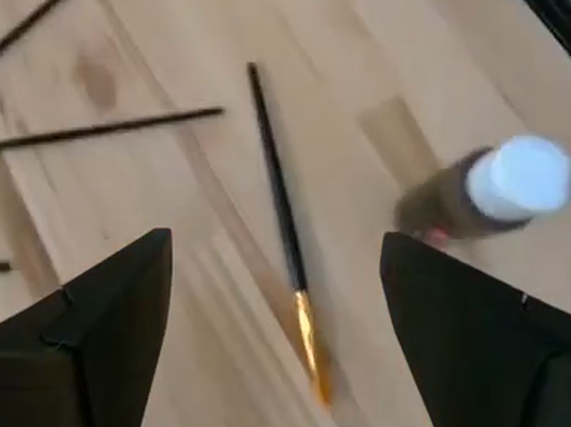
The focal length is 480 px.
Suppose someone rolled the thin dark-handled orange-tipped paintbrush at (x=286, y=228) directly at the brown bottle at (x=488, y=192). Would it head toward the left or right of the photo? right
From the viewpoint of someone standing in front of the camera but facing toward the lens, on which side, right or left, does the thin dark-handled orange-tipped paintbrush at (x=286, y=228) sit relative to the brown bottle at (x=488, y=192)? right
